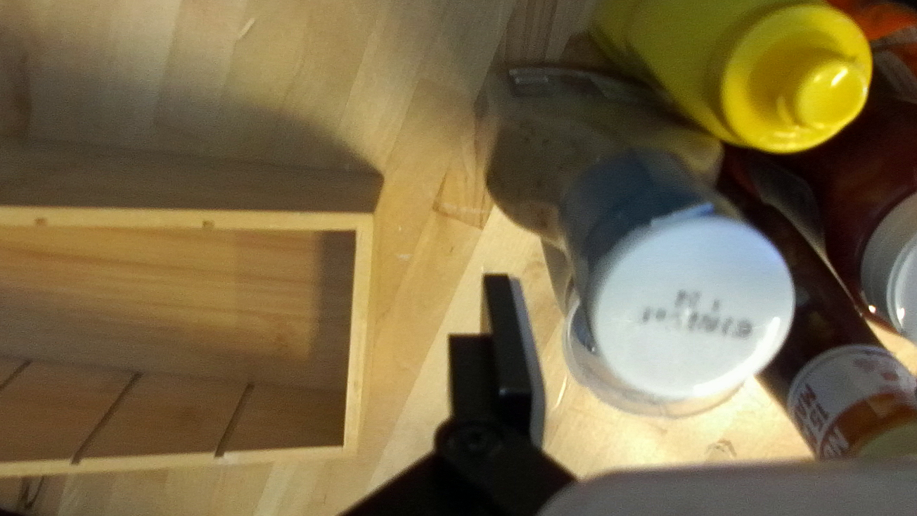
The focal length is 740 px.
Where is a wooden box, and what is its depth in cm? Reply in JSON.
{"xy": [41, 310], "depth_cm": 39.0}
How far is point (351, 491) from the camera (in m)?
0.437
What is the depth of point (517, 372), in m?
0.115
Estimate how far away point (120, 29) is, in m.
0.341
